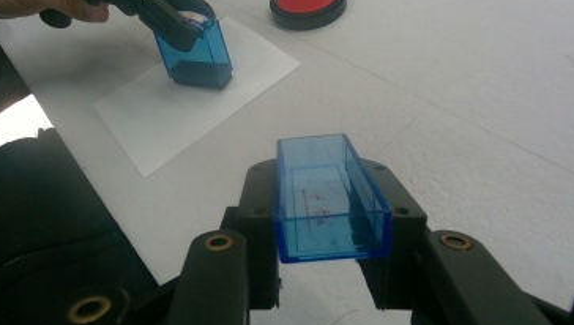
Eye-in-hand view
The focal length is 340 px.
1. Which one is farther, camera-wise: the stamp located at x=196, y=54 or the point at x=231, y=33? Reply in plain English.
The point at x=231, y=33, by depth.
2. How far is the dark sleeve located at x=32, y=216 from me, looking through this camera? Reply in plain English.
Estimated at 23.4 cm.
3. Which is the far one, the point at x=32, y=267 or the point at x=227, y=56? Reply in plain English.
It would be the point at x=227, y=56.
4. farther from camera: the point at x=421, y=93 or the point at x=573, y=172? Reply in plain English.
Farther: the point at x=421, y=93
5. Given the point at x=354, y=122 and the point at x=160, y=120, return the one closer to the camera. Reply in plain English.
That's the point at x=354, y=122.
